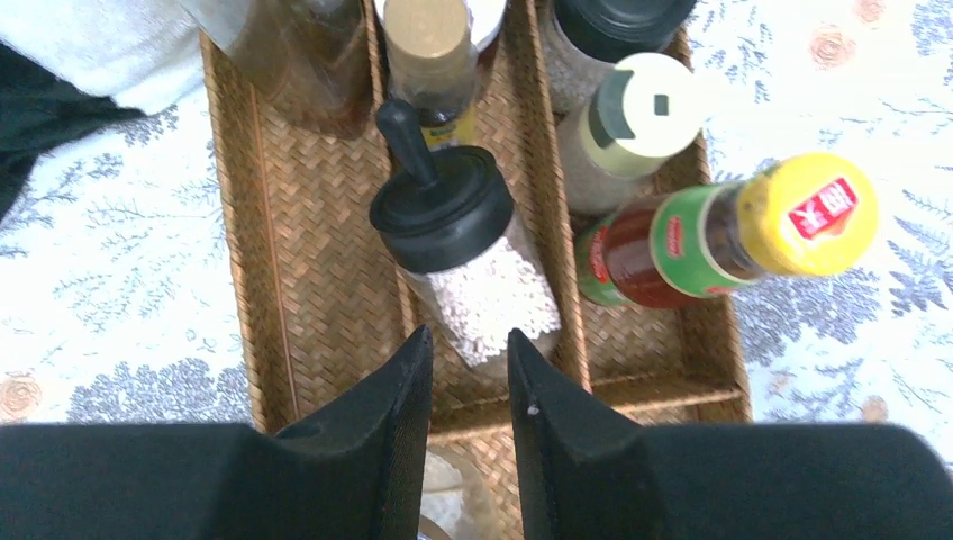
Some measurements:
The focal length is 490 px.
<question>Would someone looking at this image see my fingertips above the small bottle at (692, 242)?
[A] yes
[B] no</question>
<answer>[B]</answer>
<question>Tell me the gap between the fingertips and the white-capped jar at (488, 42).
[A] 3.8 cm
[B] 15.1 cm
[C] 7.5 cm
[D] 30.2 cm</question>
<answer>[B]</answer>
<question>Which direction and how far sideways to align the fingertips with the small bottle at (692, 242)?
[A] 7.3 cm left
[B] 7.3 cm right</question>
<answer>[B]</answer>
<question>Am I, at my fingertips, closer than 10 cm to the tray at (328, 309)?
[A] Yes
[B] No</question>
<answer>[B]</answer>
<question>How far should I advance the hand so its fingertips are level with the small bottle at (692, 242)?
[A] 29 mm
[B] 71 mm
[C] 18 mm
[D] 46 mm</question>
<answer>[A]</answer>
